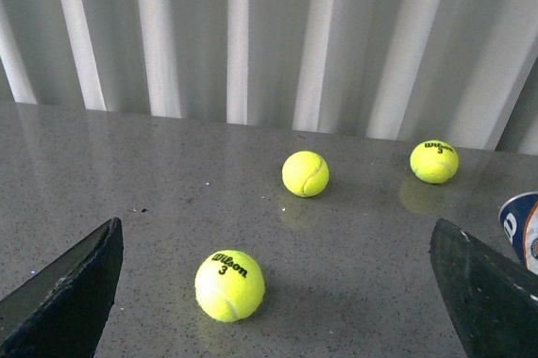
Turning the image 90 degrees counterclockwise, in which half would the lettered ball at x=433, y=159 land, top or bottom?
top
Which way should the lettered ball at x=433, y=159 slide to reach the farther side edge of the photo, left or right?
left
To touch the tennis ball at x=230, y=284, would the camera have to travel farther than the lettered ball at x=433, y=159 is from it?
no
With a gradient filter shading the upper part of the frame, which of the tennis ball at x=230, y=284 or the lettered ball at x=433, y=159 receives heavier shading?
the lettered ball
